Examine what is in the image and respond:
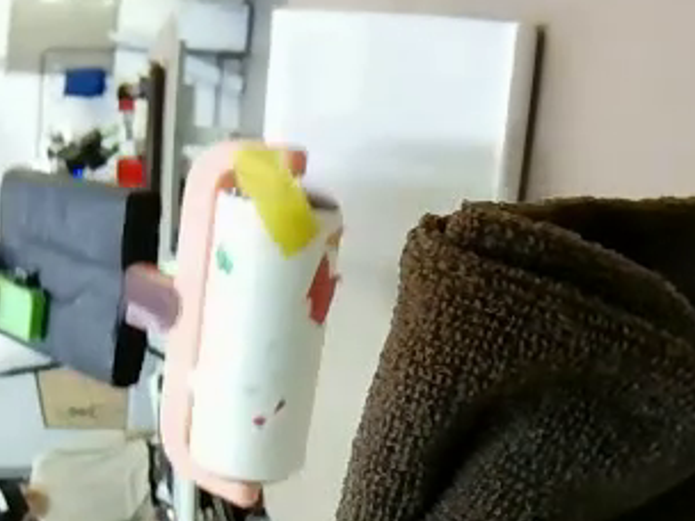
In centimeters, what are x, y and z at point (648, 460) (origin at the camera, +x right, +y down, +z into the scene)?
(4.5, 2.9, 11.7)

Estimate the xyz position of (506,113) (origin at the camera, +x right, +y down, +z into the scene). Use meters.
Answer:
(0.060, -0.058, 0.315)

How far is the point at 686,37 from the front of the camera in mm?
230

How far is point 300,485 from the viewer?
664 millimetres

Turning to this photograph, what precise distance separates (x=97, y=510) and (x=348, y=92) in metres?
3.211

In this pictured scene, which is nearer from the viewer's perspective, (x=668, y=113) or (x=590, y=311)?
(x=590, y=311)

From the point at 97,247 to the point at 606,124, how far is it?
20.5 centimetres

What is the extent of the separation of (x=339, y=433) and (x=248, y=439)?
0.269 metres

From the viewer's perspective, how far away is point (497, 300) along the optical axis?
117 millimetres

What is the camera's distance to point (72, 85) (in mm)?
4994

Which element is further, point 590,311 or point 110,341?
point 110,341

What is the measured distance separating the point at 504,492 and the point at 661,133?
0.540ft

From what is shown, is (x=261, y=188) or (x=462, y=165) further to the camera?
(x=462, y=165)

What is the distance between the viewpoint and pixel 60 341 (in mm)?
351

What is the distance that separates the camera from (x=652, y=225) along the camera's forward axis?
5.62 inches

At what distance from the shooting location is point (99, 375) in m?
0.343

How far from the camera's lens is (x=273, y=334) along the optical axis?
0.933 feet

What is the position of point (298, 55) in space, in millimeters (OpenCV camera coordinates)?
(-22, -91, 363)

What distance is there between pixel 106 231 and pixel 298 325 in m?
0.100

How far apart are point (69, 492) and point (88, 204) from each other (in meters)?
3.154

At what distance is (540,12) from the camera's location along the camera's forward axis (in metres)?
0.314

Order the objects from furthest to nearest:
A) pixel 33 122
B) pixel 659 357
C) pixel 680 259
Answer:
pixel 33 122
pixel 680 259
pixel 659 357

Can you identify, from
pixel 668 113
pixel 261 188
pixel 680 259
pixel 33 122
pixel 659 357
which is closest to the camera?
pixel 659 357
